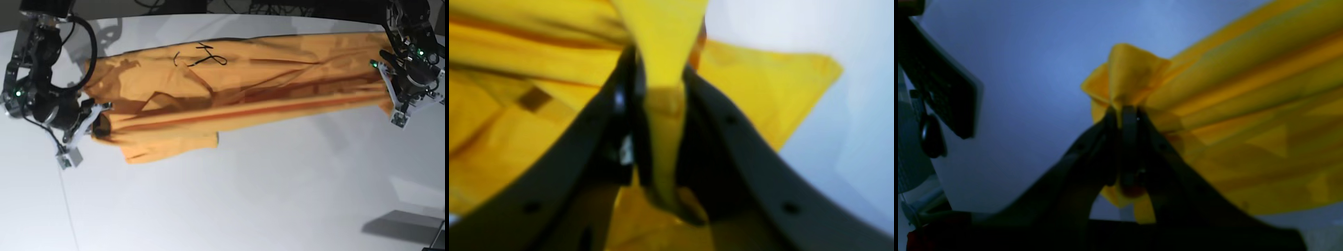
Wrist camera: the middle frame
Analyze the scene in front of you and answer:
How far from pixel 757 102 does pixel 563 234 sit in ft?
0.435

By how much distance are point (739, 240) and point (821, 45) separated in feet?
0.422

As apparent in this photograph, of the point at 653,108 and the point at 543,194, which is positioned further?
the point at 653,108

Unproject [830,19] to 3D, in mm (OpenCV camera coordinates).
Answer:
(80, -53, 161)

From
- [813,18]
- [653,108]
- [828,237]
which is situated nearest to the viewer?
[828,237]

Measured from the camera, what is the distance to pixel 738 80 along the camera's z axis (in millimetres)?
172

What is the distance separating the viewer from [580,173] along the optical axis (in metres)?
0.067

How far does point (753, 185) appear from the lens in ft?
0.209

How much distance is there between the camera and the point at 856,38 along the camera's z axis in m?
0.160

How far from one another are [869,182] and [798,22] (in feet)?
0.293

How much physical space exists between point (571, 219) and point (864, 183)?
0.530 feet

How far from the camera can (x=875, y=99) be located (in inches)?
6.45

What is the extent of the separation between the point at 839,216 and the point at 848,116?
127 mm

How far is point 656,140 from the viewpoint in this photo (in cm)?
9.7

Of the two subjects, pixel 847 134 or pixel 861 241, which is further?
pixel 847 134

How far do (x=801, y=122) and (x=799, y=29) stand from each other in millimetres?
48

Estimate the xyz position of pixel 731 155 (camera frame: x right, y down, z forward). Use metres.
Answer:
(0.013, 0.006, 0.071)

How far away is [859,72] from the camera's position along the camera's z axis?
0.163 metres

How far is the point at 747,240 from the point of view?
0.223 ft

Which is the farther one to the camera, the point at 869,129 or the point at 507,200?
the point at 869,129

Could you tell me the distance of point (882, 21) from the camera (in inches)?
6.15

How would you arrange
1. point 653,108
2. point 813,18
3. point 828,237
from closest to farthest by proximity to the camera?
1. point 828,237
2. point 653,108
3. point 813,18

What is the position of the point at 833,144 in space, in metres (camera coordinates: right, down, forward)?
(0.084, 0.009, 0.172)
